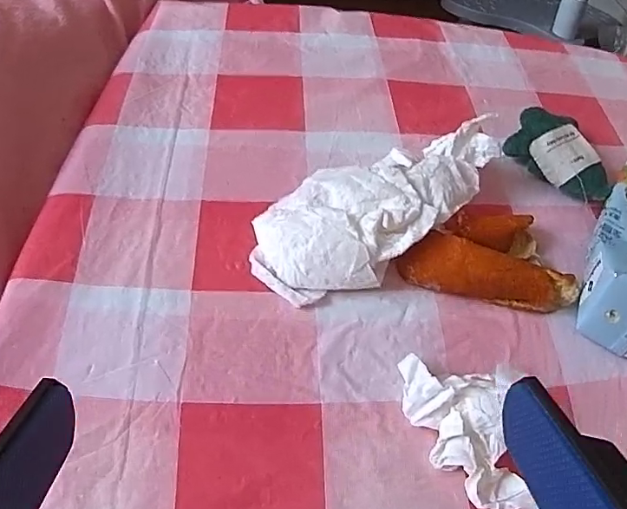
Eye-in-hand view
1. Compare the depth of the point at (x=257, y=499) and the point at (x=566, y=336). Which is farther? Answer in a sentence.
Of the point at (x=257, y=499) and the point at (x=566, y=336), the camera is farther from the point at (x=566, y=336).
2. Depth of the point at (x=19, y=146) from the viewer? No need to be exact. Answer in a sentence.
The point at (x=19, y=146) has a depth from the camera of 26 centimeters.
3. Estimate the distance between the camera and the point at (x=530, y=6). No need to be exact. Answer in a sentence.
Looking through the camera, the point at (x=530, y=6) is about 92 centimeters away.
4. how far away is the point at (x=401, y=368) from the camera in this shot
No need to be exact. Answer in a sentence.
Looking through the camera, the point at (x=401, y=368) is about 21 centimeters away.
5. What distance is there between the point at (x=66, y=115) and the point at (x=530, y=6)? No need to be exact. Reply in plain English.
Straight-line distance, the point at (x=66, y=115) to the point at (x=530, y=6): 94 centimeters.
